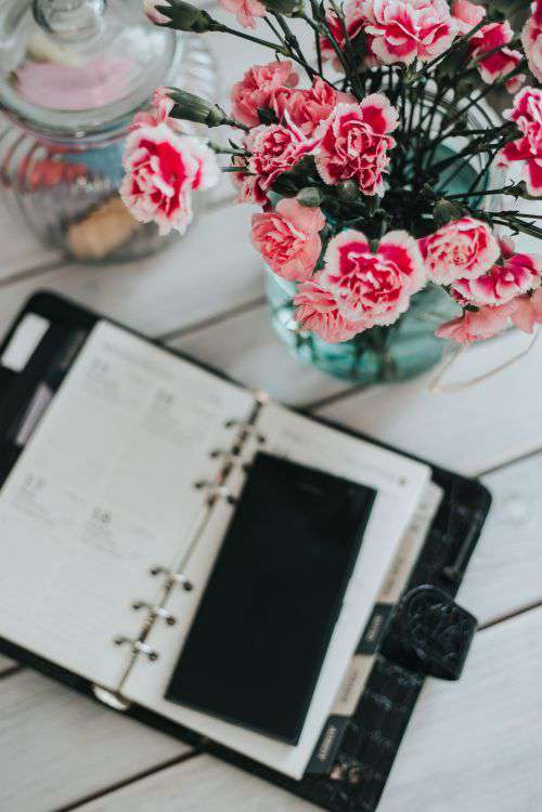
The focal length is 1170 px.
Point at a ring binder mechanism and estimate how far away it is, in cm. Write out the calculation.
Position in the image: (179, 575)
Opposite edges: (110, 705), (261, 393)
Span in pixels = √((261 - 110)² + (705 - 393)²) = 347 px
Real span ≈ 18.3 cm
Distance = focal length × real span / span in pixels = 1170 × 18.3 / 347 = 61.7 cm
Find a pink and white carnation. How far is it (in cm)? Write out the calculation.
Position in the image: (165, 175)
Opposite edges: (163, 233), (167, 125)
Span in pixels = √((167 - 163)² + (233 - 125)²) = 108 px
Real span ≈ 4.1 cm
Distance = focal length × real span / span in pixels = 1170 × 4.1 / 108 = 44.4 cm
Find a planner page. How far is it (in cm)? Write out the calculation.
Position in the image: (356, 601)
Opposite edges: (213, 737), (369, 445)
Span in pixels = √((369 - 213)² + (737 - 445)²) = 331 px
Real span ≈ 17.6 cm
Distance = focal length × real span / span in pixels = 1170 × 17.6 / 331 = 62.2 cm
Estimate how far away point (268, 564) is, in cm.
61.4
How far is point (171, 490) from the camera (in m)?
0.633
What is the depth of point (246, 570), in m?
0.615
